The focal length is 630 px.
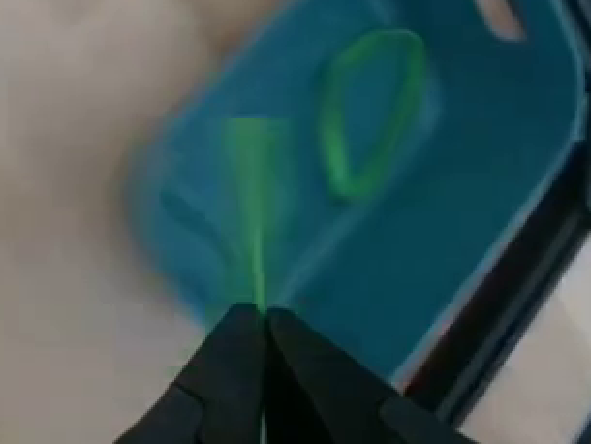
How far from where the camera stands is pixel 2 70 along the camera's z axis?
0.582 feet

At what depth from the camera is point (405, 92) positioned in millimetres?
260

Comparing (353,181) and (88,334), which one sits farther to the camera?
(353,181)

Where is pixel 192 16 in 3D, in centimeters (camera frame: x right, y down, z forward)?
(-3.5, -6.9, 20.9)

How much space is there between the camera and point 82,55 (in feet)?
0.62

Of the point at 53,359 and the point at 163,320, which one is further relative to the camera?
the point at 163,320

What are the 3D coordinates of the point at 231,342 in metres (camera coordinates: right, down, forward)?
(-0.009, 0.017, 0.088)

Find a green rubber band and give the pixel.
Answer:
(250, 220)

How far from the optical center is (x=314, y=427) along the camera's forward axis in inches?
2.94

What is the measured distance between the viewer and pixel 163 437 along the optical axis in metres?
0.06

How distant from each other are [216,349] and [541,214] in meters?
0.26

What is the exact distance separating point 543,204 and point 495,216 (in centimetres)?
9.7

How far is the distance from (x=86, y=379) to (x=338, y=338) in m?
0.09

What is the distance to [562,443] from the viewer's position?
1.206 ft

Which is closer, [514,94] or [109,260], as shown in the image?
[109,260]

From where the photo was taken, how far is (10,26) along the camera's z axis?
177mm

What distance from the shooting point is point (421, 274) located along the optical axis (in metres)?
0.23

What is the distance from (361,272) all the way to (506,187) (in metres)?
0.06
